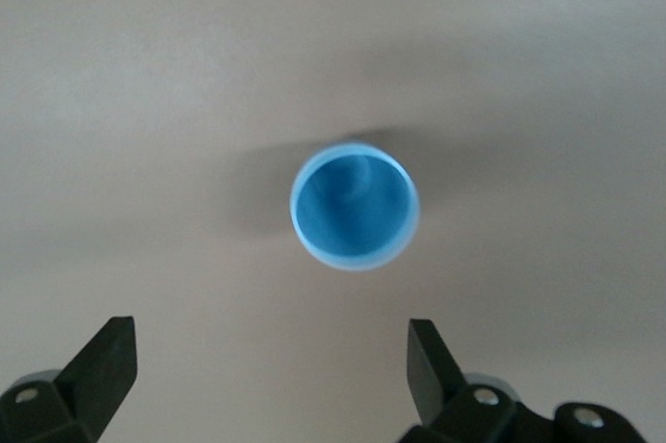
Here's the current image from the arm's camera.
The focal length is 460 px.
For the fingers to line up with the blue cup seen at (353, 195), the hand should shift 5cm to the right.
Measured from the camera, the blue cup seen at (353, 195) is 39cm away.
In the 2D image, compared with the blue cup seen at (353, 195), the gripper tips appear lower.
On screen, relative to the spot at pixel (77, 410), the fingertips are higher.
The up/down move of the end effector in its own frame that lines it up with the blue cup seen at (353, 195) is 2cm up.
